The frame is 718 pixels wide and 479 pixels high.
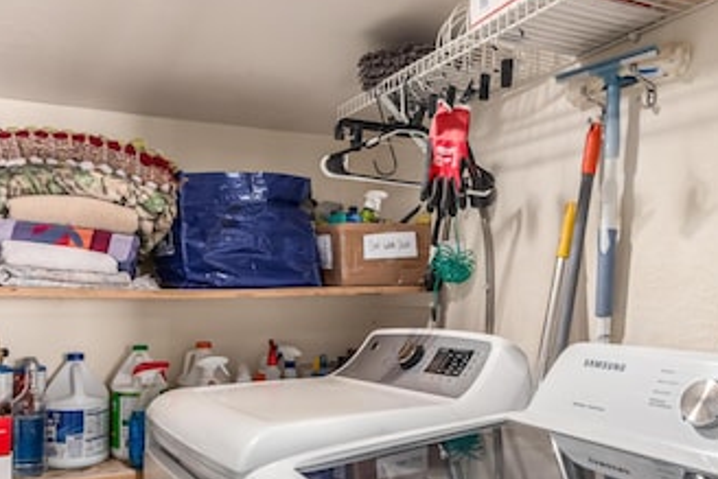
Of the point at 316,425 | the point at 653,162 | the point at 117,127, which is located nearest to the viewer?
the point at 316,425

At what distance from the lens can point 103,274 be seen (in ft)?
5.97

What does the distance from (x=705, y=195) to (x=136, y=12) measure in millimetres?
1397

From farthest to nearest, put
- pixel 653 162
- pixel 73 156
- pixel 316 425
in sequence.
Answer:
pixel 73 156, pixel 653 162, pixel 316 425

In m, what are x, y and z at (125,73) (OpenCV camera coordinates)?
(-0.72, -0.50, 1.90)

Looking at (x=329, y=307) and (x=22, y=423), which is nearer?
(x=22, y=423)

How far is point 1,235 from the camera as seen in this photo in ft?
5.59

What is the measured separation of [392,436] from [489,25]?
2.81 ft

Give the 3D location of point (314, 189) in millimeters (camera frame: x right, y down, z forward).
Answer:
(-190, -201, 2560)

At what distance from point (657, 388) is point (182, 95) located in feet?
5.68

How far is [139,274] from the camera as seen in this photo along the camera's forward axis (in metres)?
2.05

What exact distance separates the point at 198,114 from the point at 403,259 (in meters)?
0.96

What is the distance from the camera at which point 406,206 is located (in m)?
2.43

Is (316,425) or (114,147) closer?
(316,425)

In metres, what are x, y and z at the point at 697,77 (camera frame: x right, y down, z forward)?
(0.70, -0.33, 1.26)

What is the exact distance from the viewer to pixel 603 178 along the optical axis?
1.40m

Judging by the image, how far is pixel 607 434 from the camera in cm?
101

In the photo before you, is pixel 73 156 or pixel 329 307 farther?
pixel 329 307

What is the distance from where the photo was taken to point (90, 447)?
1.78m

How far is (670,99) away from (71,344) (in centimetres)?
194

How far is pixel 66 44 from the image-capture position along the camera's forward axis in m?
1.71

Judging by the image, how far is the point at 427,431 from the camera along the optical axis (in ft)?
3.73

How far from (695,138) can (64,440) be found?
1.85 meters
